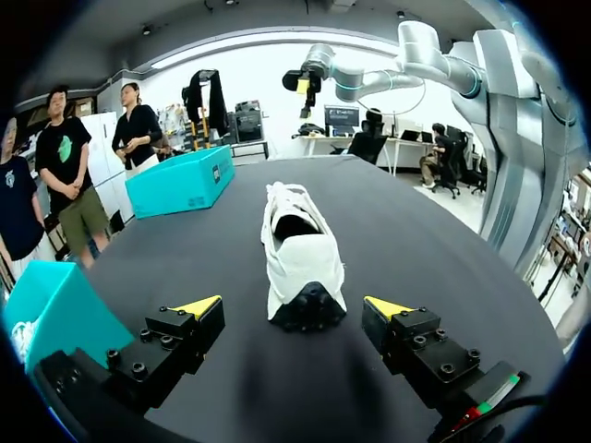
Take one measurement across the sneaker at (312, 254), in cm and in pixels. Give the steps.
Actual size ~ 6.9 cm
Edge pixels: (266, 258), (338, 252)
Size in pixels = sqrt((338 - 266)**2 + (258 - 252)**2) = 72 px
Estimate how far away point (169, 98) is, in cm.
234.4
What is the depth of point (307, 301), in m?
0.16
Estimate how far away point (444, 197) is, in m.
2.41
